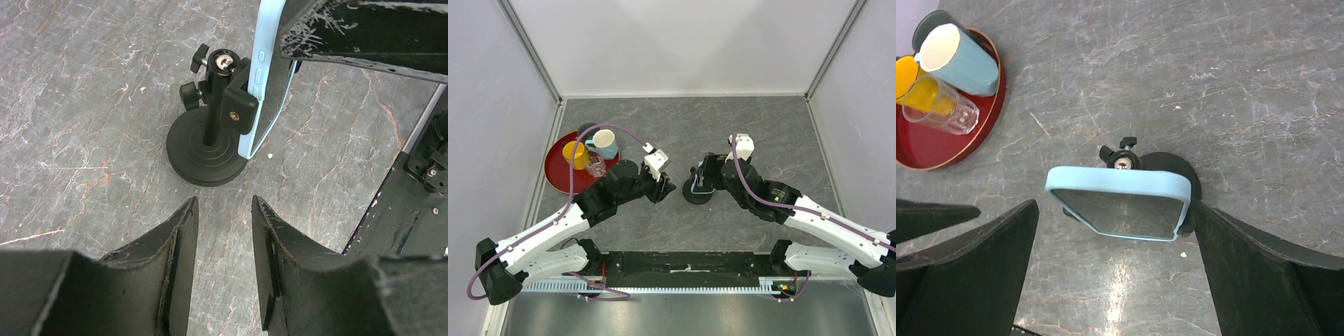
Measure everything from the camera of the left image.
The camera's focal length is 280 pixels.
[request] The black phone stand at (207, 148): nearer than 0.4 metres to the end effector's fingertips?
[reply] yes
